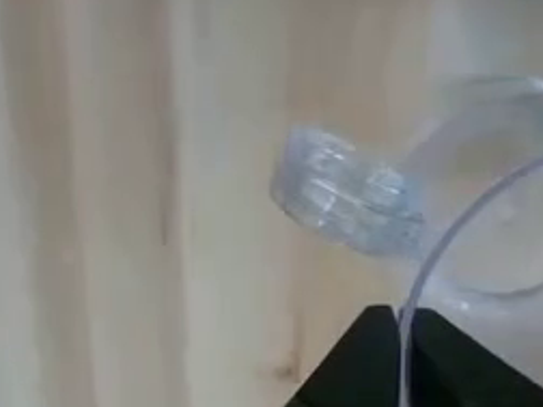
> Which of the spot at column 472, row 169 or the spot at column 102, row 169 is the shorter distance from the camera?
the spot at column 472, row 169
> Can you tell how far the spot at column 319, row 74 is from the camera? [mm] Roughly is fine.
approx. 238 millimeters
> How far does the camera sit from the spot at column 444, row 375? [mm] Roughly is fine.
approx. 80 millimeters
